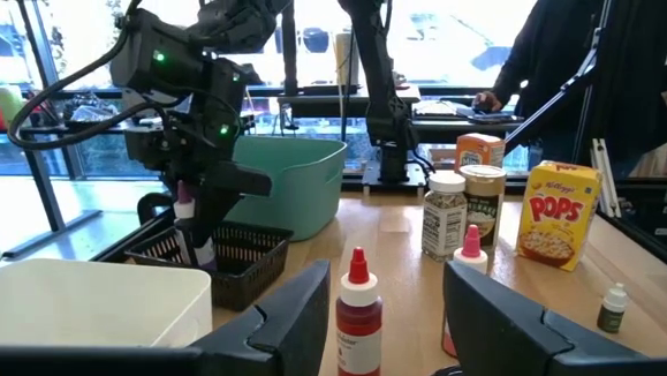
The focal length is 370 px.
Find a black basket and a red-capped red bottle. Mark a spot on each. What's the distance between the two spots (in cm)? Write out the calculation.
Black basket: pixel (251, 247), depth: about 47.5 cm
Red-capped red bottle: pixel (359, 305), depth: about 26.4 cm
Difference in the image plane: about 13.4 cm
Depth difference = 47.5 - 26.4 = 21.1 cm
Distance = sqrt(difference in the image plane^2 + depth difference^2) = sqrt(13.4^2 + 21.1^2) = 25.0 cm
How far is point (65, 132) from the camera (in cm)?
203.1
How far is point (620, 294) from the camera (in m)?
0.346
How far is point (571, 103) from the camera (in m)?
0.729
